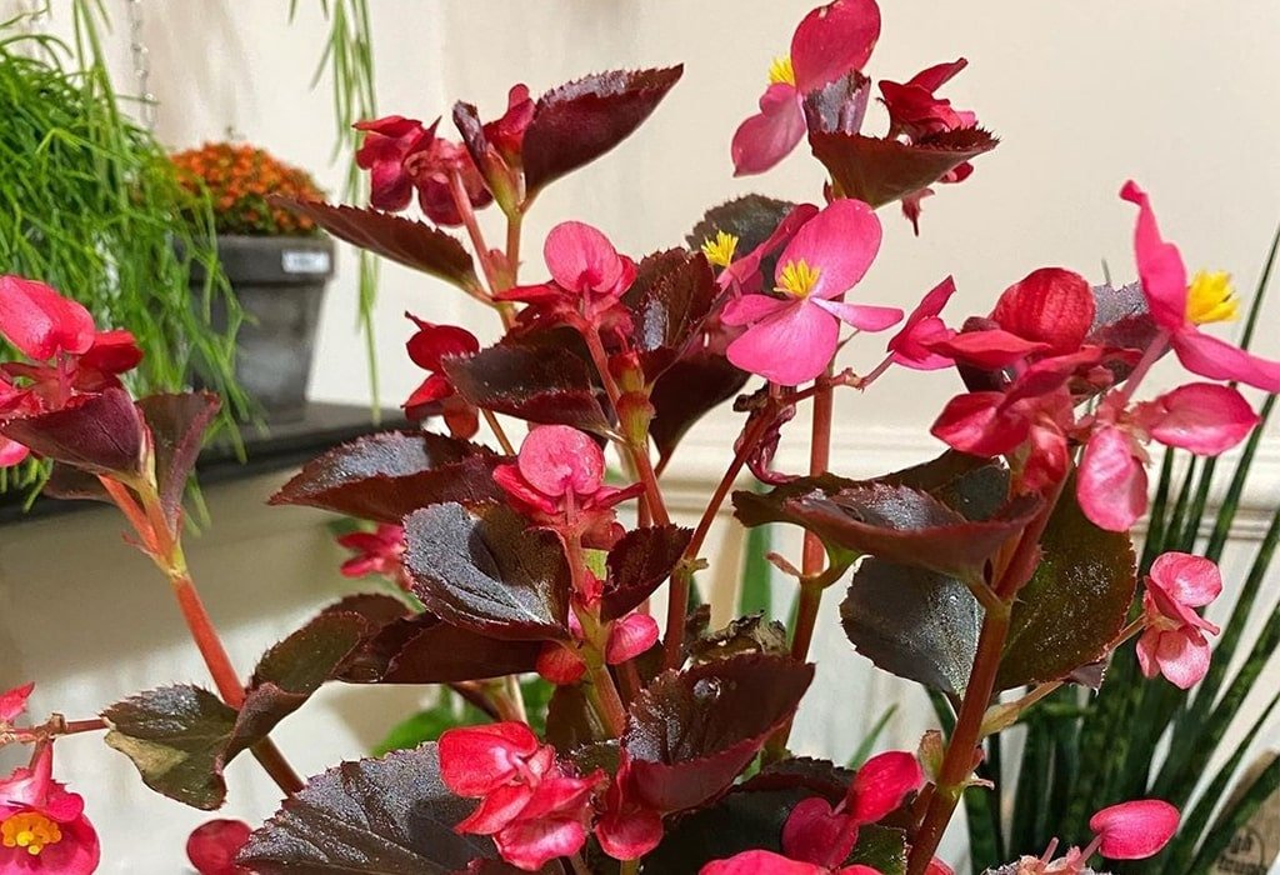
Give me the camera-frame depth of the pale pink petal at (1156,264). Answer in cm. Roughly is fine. 38 centimeters
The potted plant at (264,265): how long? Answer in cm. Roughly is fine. 16 centimeters
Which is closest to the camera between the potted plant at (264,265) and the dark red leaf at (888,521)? the dark red leaf
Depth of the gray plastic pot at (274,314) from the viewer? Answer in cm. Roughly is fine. 85 centimeters
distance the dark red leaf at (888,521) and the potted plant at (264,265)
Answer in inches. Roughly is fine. 20 inches
